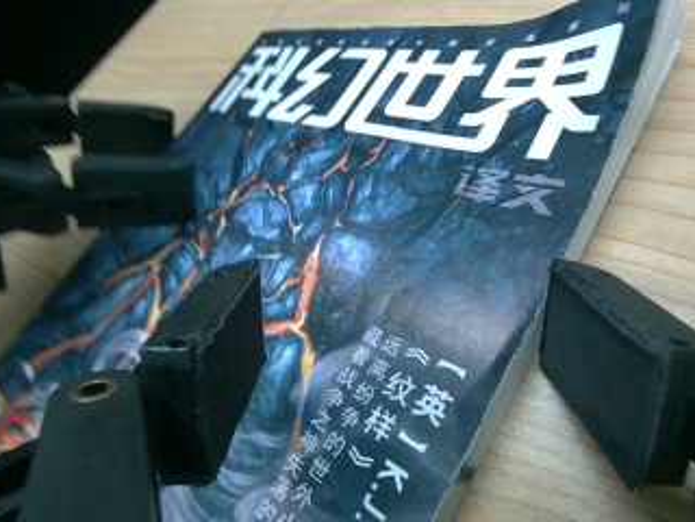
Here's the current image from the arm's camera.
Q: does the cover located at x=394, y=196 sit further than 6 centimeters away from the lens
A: yes
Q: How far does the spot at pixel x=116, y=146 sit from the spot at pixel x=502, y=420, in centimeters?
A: about 19.8 centimeters
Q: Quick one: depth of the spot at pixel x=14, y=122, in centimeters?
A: about 18.8 centimeters
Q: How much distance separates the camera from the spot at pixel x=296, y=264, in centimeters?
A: about 14.3 centimeters
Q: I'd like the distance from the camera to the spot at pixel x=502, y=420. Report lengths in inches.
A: about 4.1 inches
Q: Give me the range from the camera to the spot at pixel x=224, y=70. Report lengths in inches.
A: about 9.9 inches
